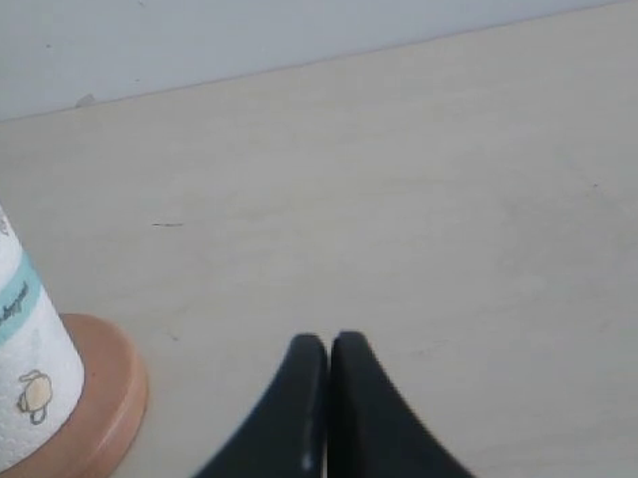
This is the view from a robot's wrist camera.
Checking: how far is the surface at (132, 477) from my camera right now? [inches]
12.6
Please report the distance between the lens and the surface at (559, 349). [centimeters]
32.7
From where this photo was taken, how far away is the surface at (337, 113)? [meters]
0.566
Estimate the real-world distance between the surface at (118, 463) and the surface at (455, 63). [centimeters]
44.0
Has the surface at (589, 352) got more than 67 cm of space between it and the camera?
No.
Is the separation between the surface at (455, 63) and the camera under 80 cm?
Yes.
